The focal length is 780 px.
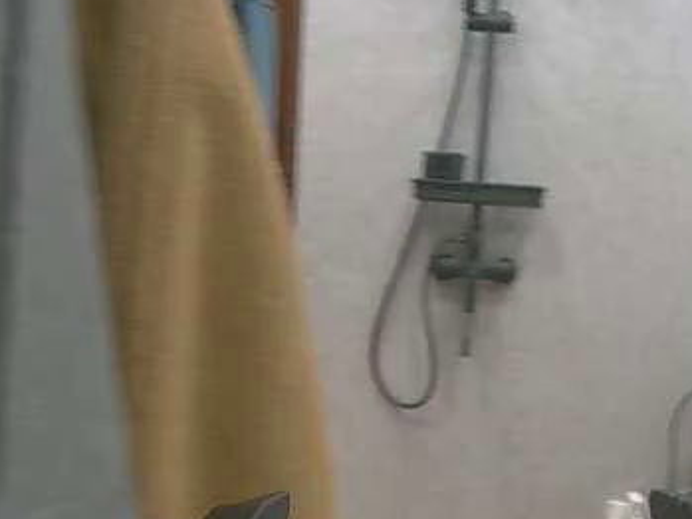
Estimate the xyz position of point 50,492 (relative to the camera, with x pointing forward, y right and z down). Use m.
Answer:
(0.288, -0.106, 0.084)

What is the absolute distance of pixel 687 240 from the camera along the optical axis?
165.9 cm

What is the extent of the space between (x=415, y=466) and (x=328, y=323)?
389mm

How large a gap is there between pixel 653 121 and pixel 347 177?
68.5cm

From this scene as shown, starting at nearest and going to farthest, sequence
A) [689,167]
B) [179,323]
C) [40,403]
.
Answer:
1. [40,403]
2. [179,323]
3. [689,167]

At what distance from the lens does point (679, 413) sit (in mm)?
1665

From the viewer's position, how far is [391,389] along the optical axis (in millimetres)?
1793

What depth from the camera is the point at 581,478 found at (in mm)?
1711

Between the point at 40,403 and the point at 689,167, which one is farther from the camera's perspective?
the point at 689,167

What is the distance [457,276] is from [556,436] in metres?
0.435

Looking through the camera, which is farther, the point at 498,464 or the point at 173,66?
the point at 498,464

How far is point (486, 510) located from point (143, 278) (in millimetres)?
1559

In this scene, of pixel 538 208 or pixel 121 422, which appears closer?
pixel 121 422

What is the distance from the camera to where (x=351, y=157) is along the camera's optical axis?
1.803 metres

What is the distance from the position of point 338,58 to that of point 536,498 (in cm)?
109.8

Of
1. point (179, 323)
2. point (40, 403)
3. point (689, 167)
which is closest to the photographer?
point (40, 403)

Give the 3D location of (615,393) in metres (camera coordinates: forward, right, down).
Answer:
(1.694, 0.608, 0.301)

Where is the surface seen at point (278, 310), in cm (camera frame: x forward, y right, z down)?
(41.8, -3.5, 2.7)

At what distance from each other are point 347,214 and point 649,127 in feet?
2.276

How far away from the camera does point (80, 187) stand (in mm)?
315

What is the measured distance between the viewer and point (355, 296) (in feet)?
5.923

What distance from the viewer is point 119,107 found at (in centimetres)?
37.2

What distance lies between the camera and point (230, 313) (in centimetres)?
40.0
